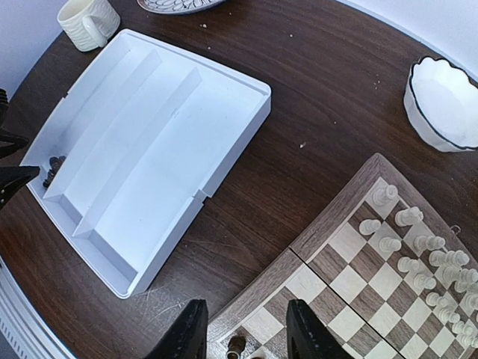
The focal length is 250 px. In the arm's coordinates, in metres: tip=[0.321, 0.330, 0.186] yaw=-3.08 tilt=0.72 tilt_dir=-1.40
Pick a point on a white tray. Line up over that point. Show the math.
White tray: pixel (151, 127)
Where the gripper would land: (261, 278)
Offset right in the image: about -0.127 m
Offset up in the image: about 0.171 m
Image right, in the arm's axes = (cos(yaw), sin(yaw)) = (cos(-3.08), sin(-3.08)) = (-0.998, -0.062)
Image up, in the arm's axes = (-sin(yaw), cos(yaw)) = (0.062, -0.998)
Move = offset right * image right + offset up * image up = -0.127 * (-0.998, -0.062) + 0.171 * (0.062, -0.998) = (0.137, -0.163) m
Target = tip + move = (0.321, 0.330) + (0.137, -0.163) = (0.458, 0.167) m
Distance to move = sqrt(0.137^2 + (-0.163)^2) = 0.213 m
Lined up before the move (within 0.02 m)? 0.213 >= 0.02, so no
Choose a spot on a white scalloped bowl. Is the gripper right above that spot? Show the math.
White scalloped bowl: pixel (441, 100)
Where the gripper would land: (261, 278)
Offset right in the image: about 0.271 m
Offset up in the image: about 0.208 m
Image right, in the arm's axes = (cos(yaw), sin(yaw)) = (cos(-3.08), sin(-3.08)) = (-0.998, -0.062)
Image up, in the arm's axes = (-sin(yaw), cos(yaw)) = (0.062, -0.998)
Move = offset right * image right + offset up * image up = 0.271 * (-0.998, -0.062) + 0.208 * (0.062, -0.998) = (-0.258, -0.224) m
Target = tip + move = (0.321, 0.330) + (-0.258, -0.224) = (0.063, 0.106) m
Distance to move = sqrt((-0.258)^2 + (-0.224)^2) = 0.342 m
Lined up (within 0.02 m)? 0.342 >= 0.02, so no
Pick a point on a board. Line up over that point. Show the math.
Board: pixel (369, 303)
Where the gripper would land: (261, 278)
Offset right in the image: about 0.109 m
Offset up in the image: about -0.036 m
Image right, in the arm's axes = (cos(yaw), sin(yaw)) = (cos(-3.08), sin(-3.08)) = (-0.998, -0.062)
Image up, in the arm's axes = (-sin(yaw), cos(yaw)) = (0.062, -0.998)
Move = offset right * image right + offset up * image up = 0.109 * (-0.998, -0.062) + (-0.036) * (0.062, -0.998) = (-0.111, 0.029) m
Target = tip + move = (0.321, 0.330) + (-0.111, 0.029) = (0.210, 0.359) m
Distance to move = sqrt((-0.111)^2 + 0.029^2) = 0.115 m
Lined up before the move (within 0.02 m)? 0.115 >= 0.02, so no
